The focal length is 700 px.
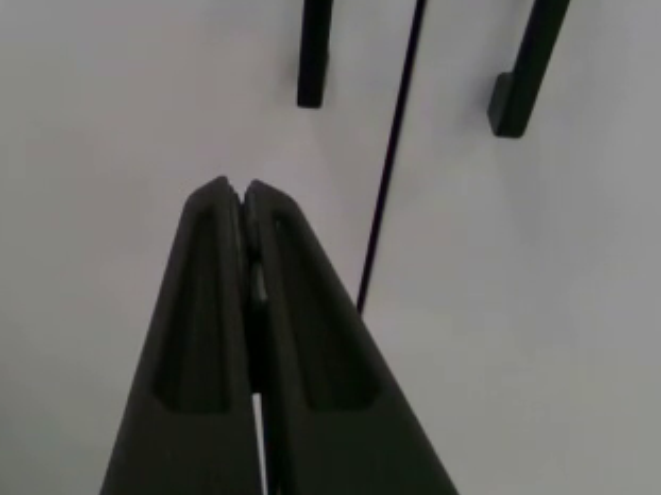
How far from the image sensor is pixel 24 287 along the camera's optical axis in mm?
399

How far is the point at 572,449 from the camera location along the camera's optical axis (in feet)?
1.47

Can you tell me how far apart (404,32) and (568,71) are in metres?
0.06

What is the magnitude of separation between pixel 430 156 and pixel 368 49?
0.06 m

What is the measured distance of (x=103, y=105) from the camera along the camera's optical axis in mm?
311

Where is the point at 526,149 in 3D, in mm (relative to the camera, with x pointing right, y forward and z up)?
(79, 309, 41)

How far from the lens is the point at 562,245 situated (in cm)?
34.3

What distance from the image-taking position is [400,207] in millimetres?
333

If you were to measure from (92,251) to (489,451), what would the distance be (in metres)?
0.27

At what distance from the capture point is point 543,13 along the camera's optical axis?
246 millimetres

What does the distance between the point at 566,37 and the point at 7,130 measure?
0.826 ft

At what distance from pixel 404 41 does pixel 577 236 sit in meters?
0.12

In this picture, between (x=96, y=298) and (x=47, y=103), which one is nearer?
(x=47, y=103)

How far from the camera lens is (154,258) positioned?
37.7 cm

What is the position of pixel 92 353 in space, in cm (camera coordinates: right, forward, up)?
(-15.7, 43.9, -7.1)

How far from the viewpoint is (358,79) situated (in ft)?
0.97

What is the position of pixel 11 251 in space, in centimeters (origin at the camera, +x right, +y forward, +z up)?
(-18.7, 38.0, -0.3)

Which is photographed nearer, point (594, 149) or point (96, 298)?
point (594, 149)

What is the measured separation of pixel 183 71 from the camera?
0.980 ft

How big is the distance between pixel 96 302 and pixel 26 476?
0.827 ft
